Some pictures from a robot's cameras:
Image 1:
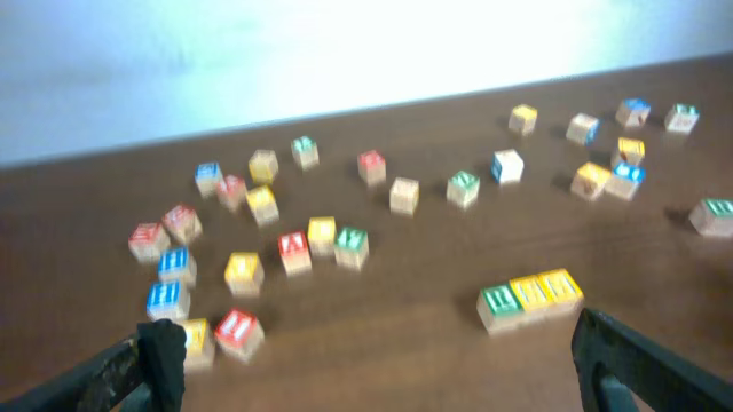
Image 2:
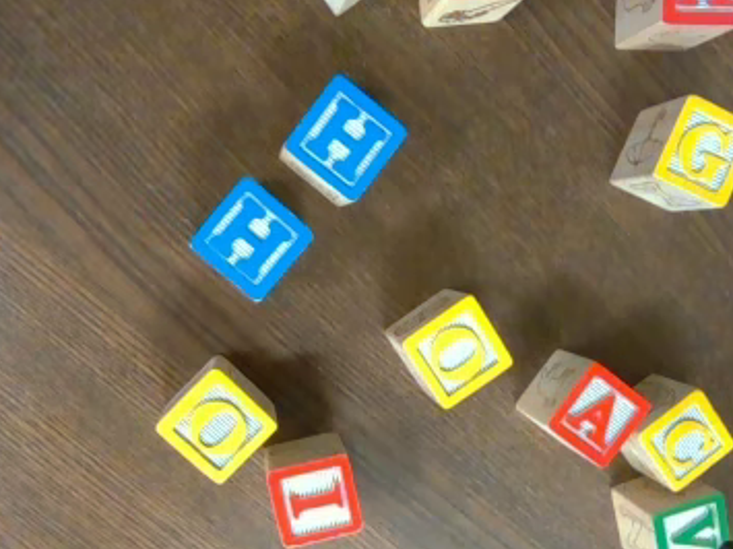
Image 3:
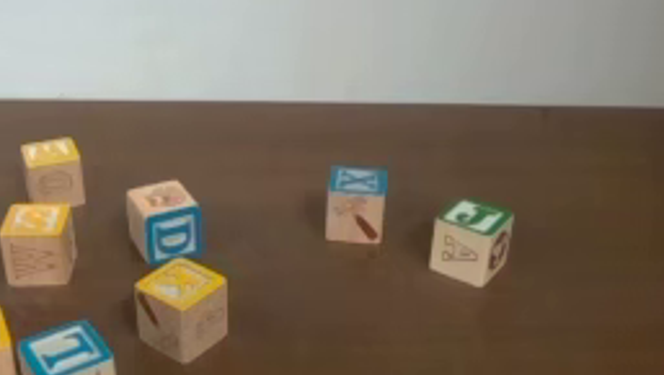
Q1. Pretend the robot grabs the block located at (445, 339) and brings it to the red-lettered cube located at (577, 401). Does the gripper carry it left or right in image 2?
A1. right

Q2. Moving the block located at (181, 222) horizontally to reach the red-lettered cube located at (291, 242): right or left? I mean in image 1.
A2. right

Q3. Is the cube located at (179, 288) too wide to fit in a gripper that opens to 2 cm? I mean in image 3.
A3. yep

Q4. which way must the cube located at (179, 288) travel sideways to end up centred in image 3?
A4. right

